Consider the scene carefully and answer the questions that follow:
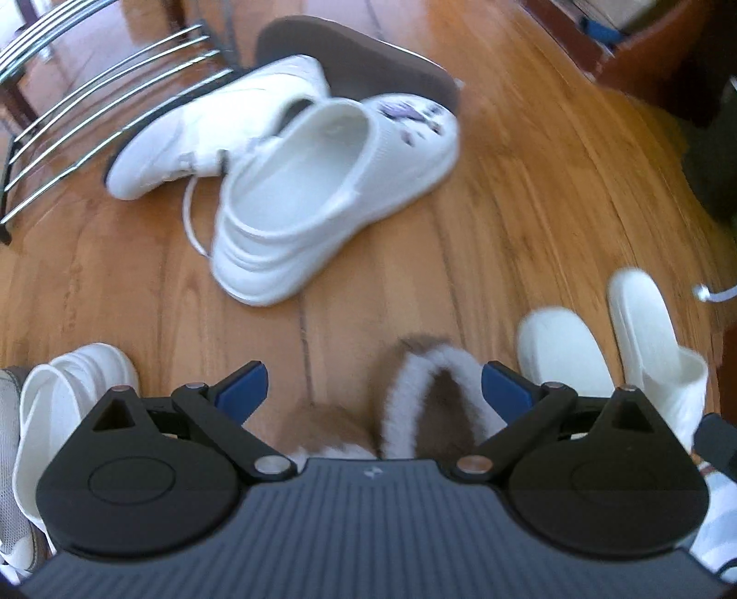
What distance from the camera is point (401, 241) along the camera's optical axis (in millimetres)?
328

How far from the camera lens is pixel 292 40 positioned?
0.32 meters

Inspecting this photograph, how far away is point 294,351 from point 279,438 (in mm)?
74

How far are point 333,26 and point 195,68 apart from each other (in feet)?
0.87

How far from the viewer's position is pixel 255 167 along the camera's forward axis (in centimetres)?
25.8

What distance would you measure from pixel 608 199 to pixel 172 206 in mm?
557

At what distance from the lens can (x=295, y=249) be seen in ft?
0.86

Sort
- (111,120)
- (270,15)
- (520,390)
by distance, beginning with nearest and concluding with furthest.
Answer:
1. (520,390)
2. (111,120)
3. (270,15)

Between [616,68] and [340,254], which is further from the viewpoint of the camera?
[616,68]

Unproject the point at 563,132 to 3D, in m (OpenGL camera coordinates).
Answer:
(0.292, 0.245, -0.432)

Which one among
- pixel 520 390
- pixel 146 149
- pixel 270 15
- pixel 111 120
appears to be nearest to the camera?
pixel 520 390

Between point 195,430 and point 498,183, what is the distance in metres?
0.39

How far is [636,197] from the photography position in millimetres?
405

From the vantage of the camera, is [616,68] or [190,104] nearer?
[190,104]

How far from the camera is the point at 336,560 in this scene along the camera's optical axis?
0.04 meters

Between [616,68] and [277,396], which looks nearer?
[277,396]

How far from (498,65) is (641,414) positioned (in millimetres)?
616

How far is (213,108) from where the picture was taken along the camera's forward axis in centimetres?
25.9

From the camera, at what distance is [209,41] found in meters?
0.42

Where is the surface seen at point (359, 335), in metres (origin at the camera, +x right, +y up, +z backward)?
(-0.012, -0.038, -0.292)

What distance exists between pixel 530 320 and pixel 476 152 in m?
0.22

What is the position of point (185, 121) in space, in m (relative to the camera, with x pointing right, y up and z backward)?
(-0.172, 0.155, -0.254)

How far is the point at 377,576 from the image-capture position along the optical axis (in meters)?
0.04
